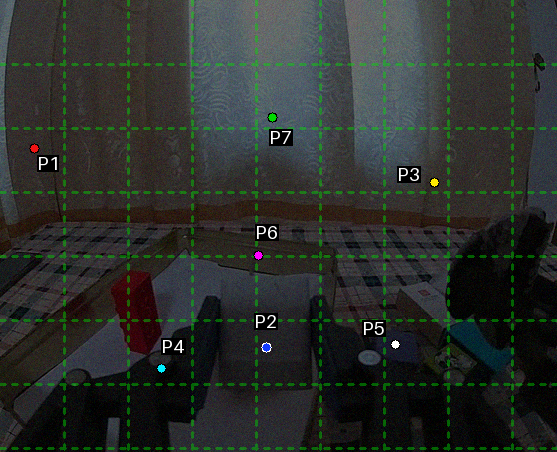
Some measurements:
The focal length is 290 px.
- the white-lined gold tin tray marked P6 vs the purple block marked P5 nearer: the purple block
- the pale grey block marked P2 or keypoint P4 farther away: the pale grey block marked P2
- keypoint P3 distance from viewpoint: 20 in
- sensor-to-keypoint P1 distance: 16 in
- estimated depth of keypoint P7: 18 in
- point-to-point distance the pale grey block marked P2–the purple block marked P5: 6 in
